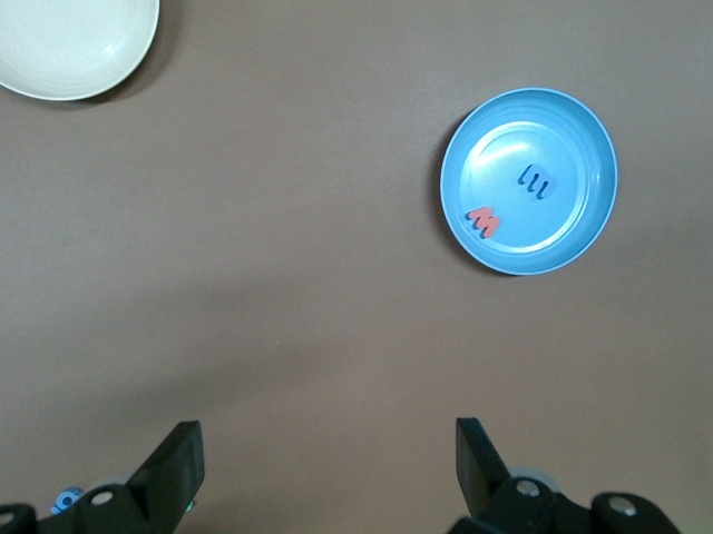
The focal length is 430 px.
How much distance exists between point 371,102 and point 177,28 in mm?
210

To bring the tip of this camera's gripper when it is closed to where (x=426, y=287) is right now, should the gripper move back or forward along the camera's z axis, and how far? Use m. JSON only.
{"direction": "forward", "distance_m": 0.327}

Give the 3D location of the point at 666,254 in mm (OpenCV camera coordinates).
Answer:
(365, -18, 507)

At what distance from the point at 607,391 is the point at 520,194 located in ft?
0.888

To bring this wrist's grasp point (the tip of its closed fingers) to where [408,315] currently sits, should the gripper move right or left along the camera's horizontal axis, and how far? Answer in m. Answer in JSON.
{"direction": "right", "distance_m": 0.067}

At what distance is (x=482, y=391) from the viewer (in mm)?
514

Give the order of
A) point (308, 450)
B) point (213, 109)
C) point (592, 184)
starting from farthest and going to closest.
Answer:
point (308, 450), point (592, 184), point (213, 109)

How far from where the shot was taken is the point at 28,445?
0.484 m

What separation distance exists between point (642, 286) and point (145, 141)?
0.586 m

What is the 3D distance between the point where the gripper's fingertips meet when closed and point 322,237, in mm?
326

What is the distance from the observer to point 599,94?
0.474m

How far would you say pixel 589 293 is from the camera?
506 millimetres

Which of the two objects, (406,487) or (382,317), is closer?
(382,317)

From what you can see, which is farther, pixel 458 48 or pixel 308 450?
pixel 308 450

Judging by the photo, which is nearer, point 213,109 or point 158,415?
point 213,109

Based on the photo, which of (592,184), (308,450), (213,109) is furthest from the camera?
(308,450)

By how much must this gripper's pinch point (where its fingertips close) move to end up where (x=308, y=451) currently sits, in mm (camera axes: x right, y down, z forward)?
(-50, 157, 346)

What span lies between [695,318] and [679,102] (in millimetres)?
257

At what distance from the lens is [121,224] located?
45.7cm

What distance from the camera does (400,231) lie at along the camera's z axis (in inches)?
18.88

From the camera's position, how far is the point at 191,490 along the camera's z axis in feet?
0.456

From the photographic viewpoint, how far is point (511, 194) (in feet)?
1.565

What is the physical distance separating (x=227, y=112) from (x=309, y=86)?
0.294 feet

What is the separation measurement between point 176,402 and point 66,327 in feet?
0.474

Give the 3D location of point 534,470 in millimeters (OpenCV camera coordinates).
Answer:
(219, 252, 536)

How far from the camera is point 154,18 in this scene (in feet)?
1.349

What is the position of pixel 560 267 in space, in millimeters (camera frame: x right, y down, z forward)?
(223, -2, 474)
